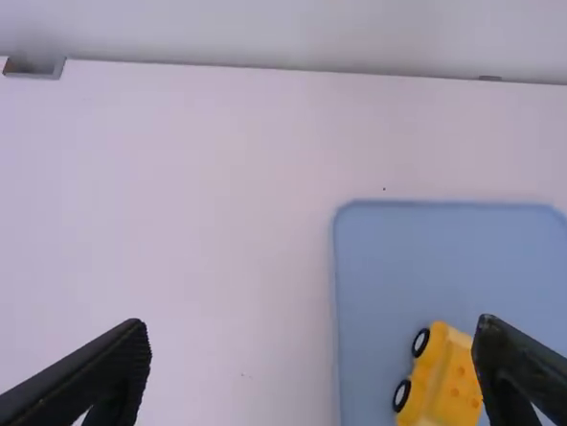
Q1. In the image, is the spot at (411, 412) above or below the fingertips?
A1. below

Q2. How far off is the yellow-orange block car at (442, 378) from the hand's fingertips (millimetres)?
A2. 250 millimetres

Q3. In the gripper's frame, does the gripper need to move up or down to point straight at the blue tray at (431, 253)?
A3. down

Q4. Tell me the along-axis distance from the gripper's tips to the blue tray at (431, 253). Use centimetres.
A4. 26.0 centimetres

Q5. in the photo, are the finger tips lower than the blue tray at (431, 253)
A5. yes

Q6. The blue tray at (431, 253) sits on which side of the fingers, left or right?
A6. right

